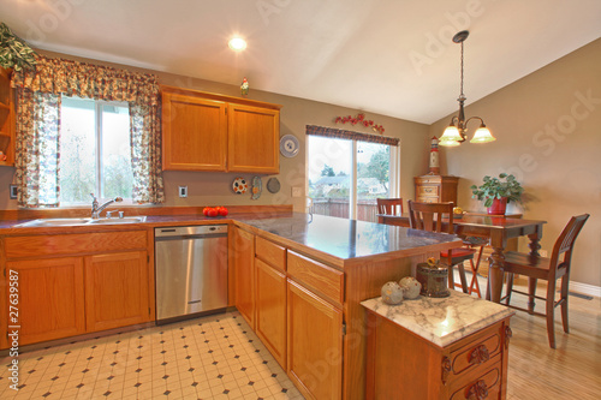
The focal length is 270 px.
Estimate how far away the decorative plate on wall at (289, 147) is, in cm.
343.0
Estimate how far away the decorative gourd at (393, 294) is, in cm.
112.2
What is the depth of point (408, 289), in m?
1.186
